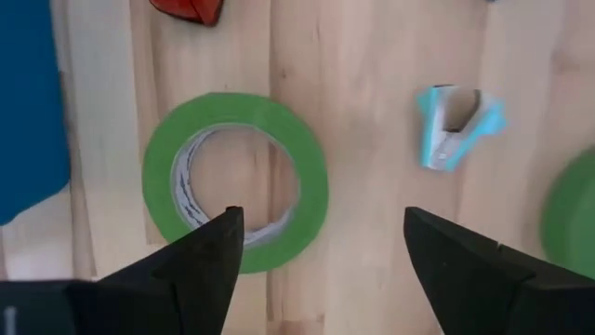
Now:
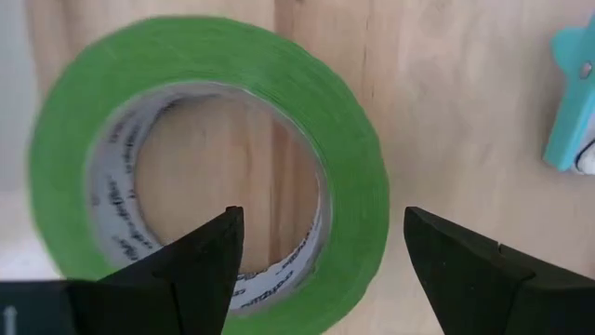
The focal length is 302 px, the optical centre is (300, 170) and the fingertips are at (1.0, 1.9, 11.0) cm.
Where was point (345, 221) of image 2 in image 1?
[305, 197]
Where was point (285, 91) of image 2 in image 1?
[275, 128]
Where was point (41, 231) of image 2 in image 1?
[146, 204]
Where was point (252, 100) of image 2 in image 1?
[258, 132]
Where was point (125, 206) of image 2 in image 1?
[185, 188]
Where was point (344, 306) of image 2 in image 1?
[305, 243]
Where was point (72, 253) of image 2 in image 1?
[162, 213]
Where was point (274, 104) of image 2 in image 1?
[269, 134]
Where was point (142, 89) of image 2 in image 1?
[202, 128]
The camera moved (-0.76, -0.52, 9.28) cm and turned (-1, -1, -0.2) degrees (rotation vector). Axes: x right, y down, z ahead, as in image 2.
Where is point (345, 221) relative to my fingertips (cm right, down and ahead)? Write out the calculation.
Match in image 1: (305, 197)
Lens distortion: small
Corrected for the turn = (305, 197) rotated by (1, 1, 0.2) degrees = (310, 192)
Shift in x = 310 - 345 = -35 px
Pixels from centre = 310 - 300 = 10 px
Depth = (focal length * move right - pixels from centre * move ahead) / shift = (302 * (-0.76) - 10 * 9.28) / (-35) = (-229.52 - 92.8) / (-35) = -322.32 / (-35) = 9.2 cm
Right of the camera = (x - centre x) * depth / focal length = (345 - 300) * 9.2 / 302 = 1.4 cm
Down from the camera = (y - centre y) * depth / focal length = (221 - 170) * 9.2 / 302 = 1.6 cm
Offset = (right, down, depth) - fingertips = (1.4, 1.6, 9.2) - (1.0, 1.9, 11.0) = (0.4, -0.3, -1.8) cm
Between the fingers? yes
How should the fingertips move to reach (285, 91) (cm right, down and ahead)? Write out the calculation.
Match in image 1: (275, 128)
Lens distortion: small
Corrected for the turn = (275, 128) rotated by (1, 1, 0.2) degrees = (280, 123)
Shift in y = 123 - 91 = 32 px
Pixels from centre = 123 - 170 = -47 px
Depth = (focal length * move down - pixels from centre * move ahead) / shift = (302 * (-0.52) - (-47) * 9.28) / 32 = (-157.04 - (-436.16)) / 32 = 279.12 / 32 = 8.7 cm
Right of the camera = (x - centre x) * depth / focal length = (285 - 300) * 8.7 / 302 = -0.4 cm
Down from the camera = (y - centre y) * depth / focal length = (91 - 170) * 8.7 / 302 = -2.3 cm
Offset = (right, down, depth) - fingertips = (-0.4, -2.3, 8.7) - (1.0, 1.9, 11.0) = (-1.4, -4.2, -2.3) cm
Between the fingers? no
